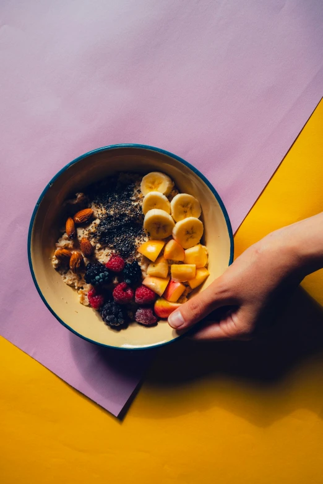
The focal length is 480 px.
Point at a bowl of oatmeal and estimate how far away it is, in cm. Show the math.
Pixel: (126, 243)
Edge pixels: (61, 322), (191, 167)
Apparent size = √((191 - 61)² + (322 - 167)²) = 202 px
Real size ≈ 18.2 cm
Distance = focal length × real size / apparent size = 480 × 18.2 / 202 = 43.2 cm
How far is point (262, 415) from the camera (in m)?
0.48
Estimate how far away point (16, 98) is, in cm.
47.5
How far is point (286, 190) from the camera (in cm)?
46.8
